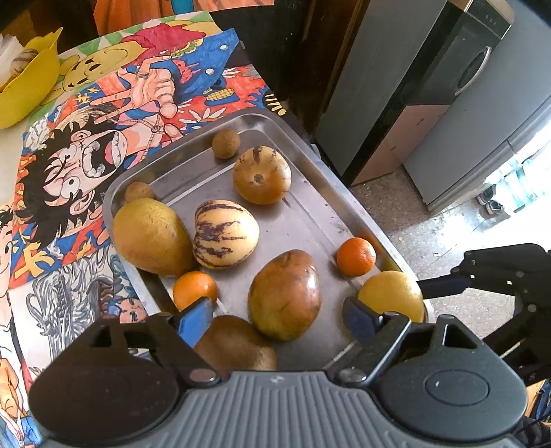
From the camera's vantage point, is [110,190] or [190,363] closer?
[190,363]

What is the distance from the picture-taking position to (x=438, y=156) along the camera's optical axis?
851 mm

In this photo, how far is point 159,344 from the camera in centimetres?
7.0

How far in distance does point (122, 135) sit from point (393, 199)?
105.4 cm

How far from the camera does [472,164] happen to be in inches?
27.87

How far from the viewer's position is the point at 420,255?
0.97 m

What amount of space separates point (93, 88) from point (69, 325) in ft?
1.03

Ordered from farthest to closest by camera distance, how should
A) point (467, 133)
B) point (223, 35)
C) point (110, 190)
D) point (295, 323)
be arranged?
point (467, 133)
point (223, 35)
point (110, 190)
point (295, 323)

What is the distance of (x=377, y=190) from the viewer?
1.04 meters

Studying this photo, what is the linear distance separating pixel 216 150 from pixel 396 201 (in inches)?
39.01

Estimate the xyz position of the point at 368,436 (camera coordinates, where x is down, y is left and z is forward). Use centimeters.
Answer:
(4.0, -1.8, 3.7)

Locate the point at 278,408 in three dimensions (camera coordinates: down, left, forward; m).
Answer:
(0.037, 0.000, 0.047)

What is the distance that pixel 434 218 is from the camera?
1044mm

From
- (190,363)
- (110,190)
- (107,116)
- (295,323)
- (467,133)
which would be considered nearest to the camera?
(190,363)

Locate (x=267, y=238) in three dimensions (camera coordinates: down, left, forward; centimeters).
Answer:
(0.0, 0.9, 22.3)

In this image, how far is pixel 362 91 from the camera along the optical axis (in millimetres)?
683

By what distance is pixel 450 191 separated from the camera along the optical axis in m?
0.86

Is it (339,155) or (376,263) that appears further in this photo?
(339,155)

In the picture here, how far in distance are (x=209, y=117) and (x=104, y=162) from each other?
132mm

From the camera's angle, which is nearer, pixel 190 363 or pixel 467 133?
pixel 190 363

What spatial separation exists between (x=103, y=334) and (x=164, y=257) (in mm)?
95

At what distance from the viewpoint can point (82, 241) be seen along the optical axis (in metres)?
0.20

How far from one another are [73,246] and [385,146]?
2.868ft
